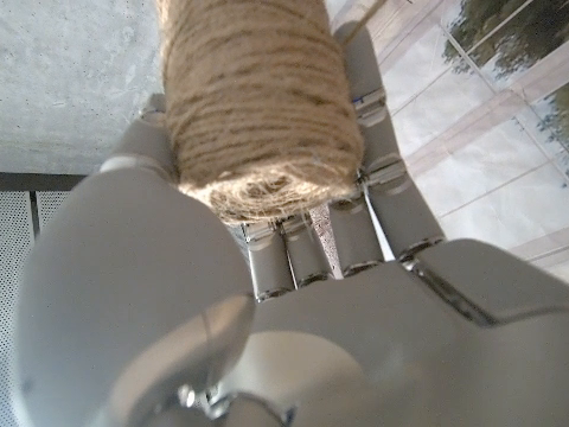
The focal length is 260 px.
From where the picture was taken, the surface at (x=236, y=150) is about 0.075 m away.
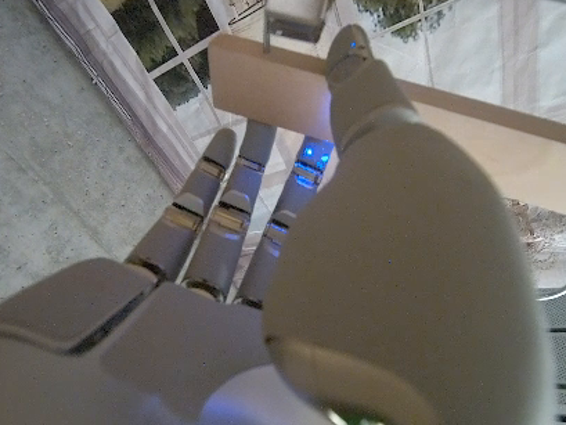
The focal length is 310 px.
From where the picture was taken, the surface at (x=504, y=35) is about 0.394 m away.
